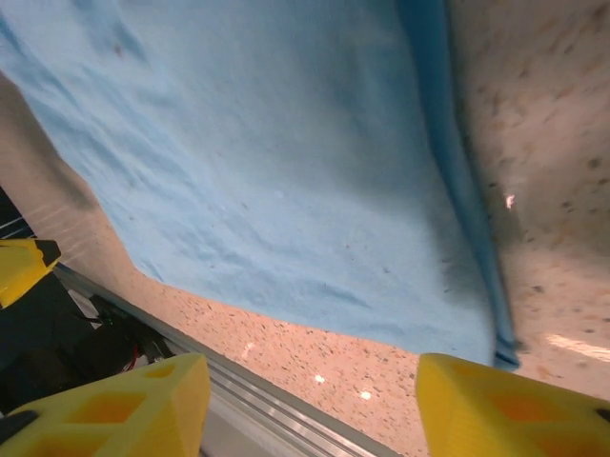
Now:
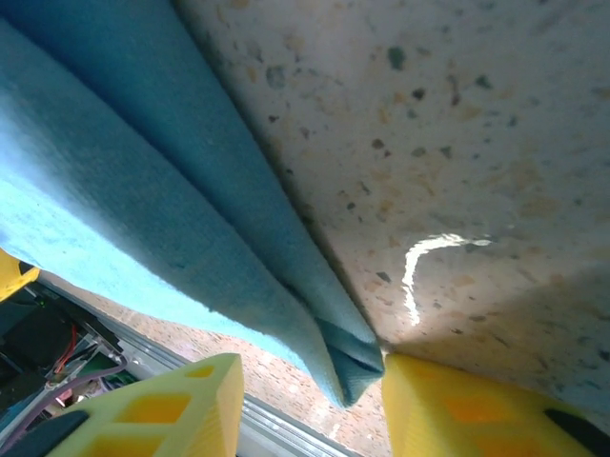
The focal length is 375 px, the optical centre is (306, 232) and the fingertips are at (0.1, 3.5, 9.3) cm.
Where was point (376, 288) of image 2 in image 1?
[527, 298]
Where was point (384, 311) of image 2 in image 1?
[528, 317]
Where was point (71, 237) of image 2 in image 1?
[230, 254]
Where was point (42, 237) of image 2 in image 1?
[195, 253]
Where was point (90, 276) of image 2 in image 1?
[231, 288]
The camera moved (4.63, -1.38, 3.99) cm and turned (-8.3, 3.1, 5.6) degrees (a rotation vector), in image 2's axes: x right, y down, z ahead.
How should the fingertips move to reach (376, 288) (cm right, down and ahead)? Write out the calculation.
Same point in image 1: (527, 298)
Lens distortion: small
With the camera's turn undone = (527, 298) rotated by (8.3, -3.1, -5.6) degrees = (501, 222)
Disparity in x = 501 - 376 = 125 px
Pixels from centre = 501 - 306 = 195 px
Depth = (focal length * move right - pixels from centre * move ahead) / disparity = (375 * 4.63 - 195 * 3.99) / 125 = (1736.25 - 778.05) / 125 = 958.2 / 125 = 7.7 cm
Right of the camera = (x - centre x) * depth / focal length = (376 - 306) * 7.7 / 375 = 1.4 cm
Down from the camera = (y - centre y) * depth / focal length = (288 - 232) * 7.7 / 375 = 1.1 cm
From the fingertips = (right, down, depth) - fingertips = (1.4, 1.1, 7.7) - (0.1, 3.5, 9.3) = (1.3, -2.4, -1.6) cm
If I closed now, would that point be between the fingertips? no
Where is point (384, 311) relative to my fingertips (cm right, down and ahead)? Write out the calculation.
Same point in image 1: (528, 317)
Lens distortion: small
With the camera's turn undone = (528, 317) rotated by (8.3, -3.1, -5.6) degrees = (502, 240)
Disparity in x = 502 - 384 = 118 px
Pixels from centre = 502 - 306 = 196 px
Depth = (focal length * move right - pixels from centre * move ahead) / disparity = (375 * 4.63 - 196 * 3.99) / 118 = (1736.25 - 782.04) / 118 = 954.21 / 118 = 8.1 cm
Right of the camera = (x - centre x) * depth / focal length = (384 - 306) * 8.1 / 375 = 1.7 cm
Down from the camera = (y - centre y) * depth / focal length = (311 - 232) * 8.1 / 375 = 1.7 cm
From the fingertips = (right, down, depth) - fingertips = (1.7, 1.7, 8.1) - (0.1, 3.5, 9.3) = (1.6, -1.8, -1.2) cm
If I closed now, would that point be between the fingertips? no
